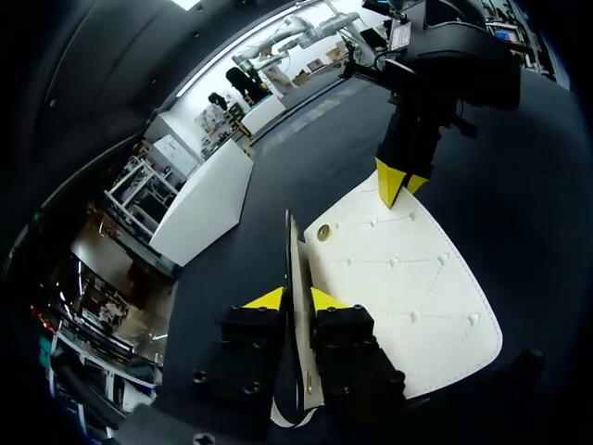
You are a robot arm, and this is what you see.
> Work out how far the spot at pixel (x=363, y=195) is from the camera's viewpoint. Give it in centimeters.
~20.2 centimeters
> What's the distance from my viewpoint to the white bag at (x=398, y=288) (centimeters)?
~12.8 centimeters
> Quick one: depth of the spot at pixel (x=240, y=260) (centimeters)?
~37.4 centimeters
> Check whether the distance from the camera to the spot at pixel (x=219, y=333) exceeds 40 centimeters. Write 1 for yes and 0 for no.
0
